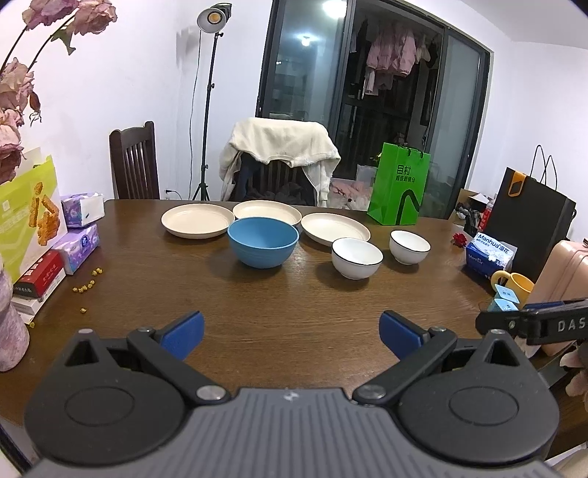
Prompt: Tell me which of the green bag at (x=399, y=186) and the table at (x=294, y=294) sits nearer to the lens. Tell me briefly.
Response: I'd say the table.

Prompt: What's nearer the camera in this picture, the point at (x=509, y=351) or the tissue pack at (x=491, y=256)? Tell me briefly.
Response: Going with the point at (x=509, y=351).

Prompt: Please tell me the depth of the point at (x=220, y=89) as seen from the camera. Use centimetres. Round it. Tell me briefly.
Response: About 171 centimetres from the camera.

Prompt: Along the viewing direction, how far away is the point at (x=371, y=86)? Use centimetres. Round it. Tell me briefly.
Response: Close to 292 centimetres.

Prompt: How much distance separates the camera from the point at (x=316, y=220)? Use centimetres. Round it. Tell me briefly.
Response: It's about 81 centimetres away.

Prompt: I'm trying to figure out if the point at (x=296, y=84) or the point at (x=343, y=143) is closer to the camera. Which? Tell me briefly.
Response: The nearer one is the point at (x=296, y=84).

Prompt: Tell me the distance from the viewpoint to the point at (x=107, y=196). Use centimetres. Round it. Tell me briefly.
Response: It's roughly 82 centimetres from the lens.

Prompt: Judging from the image, how far is the table at (x=294, y=294) from the green bag at (x=399, y=186)? Use centimetres. Round it. Tell me briefly.
Response: That's roughly 57 centimetres.

